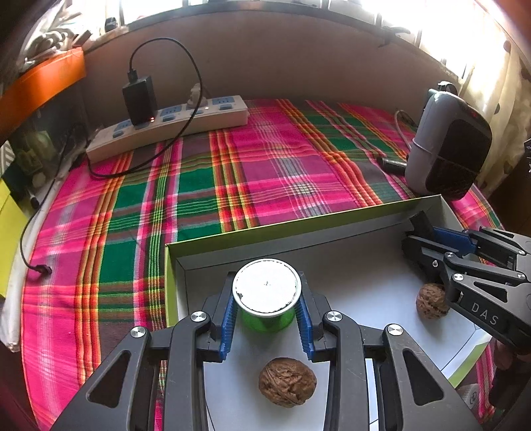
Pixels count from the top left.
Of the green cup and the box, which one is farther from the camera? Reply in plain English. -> It would be the box.
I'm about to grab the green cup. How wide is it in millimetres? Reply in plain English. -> I'd say 32 mm.
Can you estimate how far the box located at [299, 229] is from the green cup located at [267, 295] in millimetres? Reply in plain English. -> That's roughly 49 mm.
